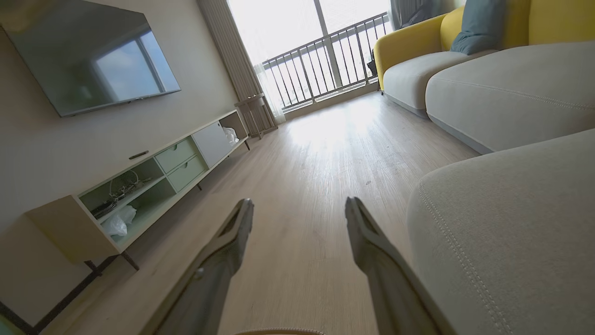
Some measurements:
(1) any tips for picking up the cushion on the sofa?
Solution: It's soft, so pinch a corner or edge firmly and lift it slowly.
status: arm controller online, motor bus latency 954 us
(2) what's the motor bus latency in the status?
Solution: 954 us
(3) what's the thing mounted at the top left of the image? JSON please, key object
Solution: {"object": "television"}
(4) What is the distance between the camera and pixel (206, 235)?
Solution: It's about 132 cm away.
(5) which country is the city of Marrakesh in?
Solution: Marrakesh is in Morocco.
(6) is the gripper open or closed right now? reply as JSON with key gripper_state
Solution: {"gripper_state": "open"}
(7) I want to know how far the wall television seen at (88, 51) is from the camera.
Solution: Depth: 150 cm.
